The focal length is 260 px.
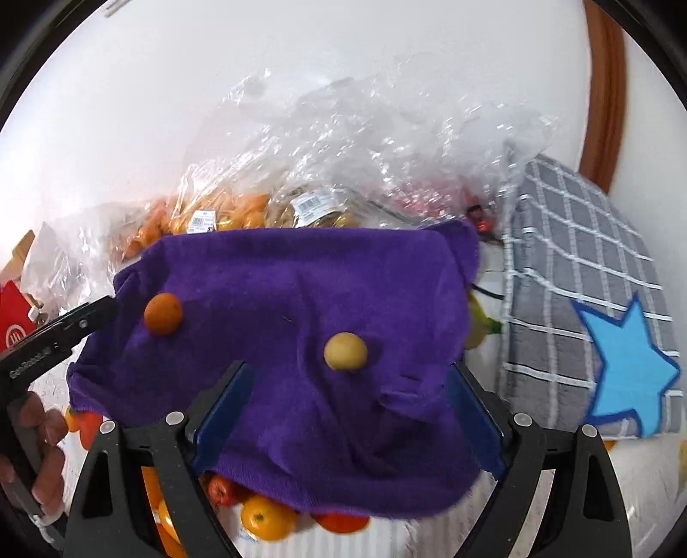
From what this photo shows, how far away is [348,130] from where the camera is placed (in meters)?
0.266

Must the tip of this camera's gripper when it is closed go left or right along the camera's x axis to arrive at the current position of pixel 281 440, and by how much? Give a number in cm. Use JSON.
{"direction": "left", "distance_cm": 4.0}

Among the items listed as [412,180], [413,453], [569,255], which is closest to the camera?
[413,453]

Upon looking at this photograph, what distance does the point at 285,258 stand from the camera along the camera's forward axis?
25.4 cm

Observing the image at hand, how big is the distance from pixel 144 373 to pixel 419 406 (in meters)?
0.228

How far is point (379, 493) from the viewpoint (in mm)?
93

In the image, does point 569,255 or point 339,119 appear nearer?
point 569,255

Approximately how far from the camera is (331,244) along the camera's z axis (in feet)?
0.787

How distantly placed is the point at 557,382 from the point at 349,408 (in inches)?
5.56

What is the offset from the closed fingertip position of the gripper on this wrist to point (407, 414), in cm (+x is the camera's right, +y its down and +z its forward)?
(3.4, 3.6, 1.4)

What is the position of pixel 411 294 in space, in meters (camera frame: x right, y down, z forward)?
(0.051, 0.002, 0.212)

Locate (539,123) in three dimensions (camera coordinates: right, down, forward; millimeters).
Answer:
(220, -194, 198)

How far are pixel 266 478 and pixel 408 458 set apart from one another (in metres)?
0.079

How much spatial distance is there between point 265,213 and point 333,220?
0.288 feet

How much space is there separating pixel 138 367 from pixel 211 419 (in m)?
0.193

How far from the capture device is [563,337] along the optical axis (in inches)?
5.93

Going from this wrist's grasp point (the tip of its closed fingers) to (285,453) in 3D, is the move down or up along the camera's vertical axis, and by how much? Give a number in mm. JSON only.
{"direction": "down", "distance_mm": 49}

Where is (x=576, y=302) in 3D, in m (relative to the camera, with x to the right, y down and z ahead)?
(0.198, 0.009, 0.167)

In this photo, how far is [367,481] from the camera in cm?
10.0

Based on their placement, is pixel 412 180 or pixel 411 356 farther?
pixel 412 180

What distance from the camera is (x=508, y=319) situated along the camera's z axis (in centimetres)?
17.1

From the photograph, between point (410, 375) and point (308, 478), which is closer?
point (308, 478)

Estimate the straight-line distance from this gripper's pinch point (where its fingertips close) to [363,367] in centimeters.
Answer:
4.8

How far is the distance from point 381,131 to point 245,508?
13.73 inches

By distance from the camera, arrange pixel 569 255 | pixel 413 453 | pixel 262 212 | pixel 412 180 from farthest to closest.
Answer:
1. pixel 262 212
2. pixel 412 180
3. pixel 569 255
4. pixel 413 453

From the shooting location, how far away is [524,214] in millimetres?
197

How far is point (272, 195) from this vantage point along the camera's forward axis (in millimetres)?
306
